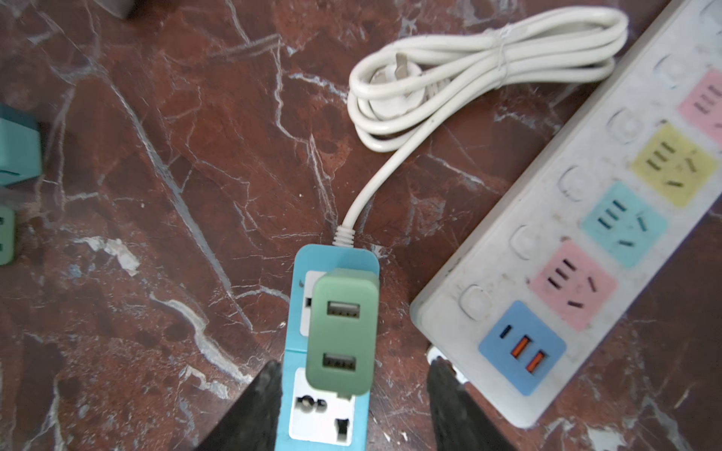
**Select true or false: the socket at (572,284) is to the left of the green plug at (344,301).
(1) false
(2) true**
1

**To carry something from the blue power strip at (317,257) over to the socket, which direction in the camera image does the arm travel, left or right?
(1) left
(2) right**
2

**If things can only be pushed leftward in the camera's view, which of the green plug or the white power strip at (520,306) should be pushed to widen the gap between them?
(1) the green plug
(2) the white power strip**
1

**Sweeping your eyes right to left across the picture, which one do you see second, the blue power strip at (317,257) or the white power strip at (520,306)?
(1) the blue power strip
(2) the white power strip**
1

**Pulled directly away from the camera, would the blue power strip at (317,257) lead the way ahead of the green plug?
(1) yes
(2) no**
1

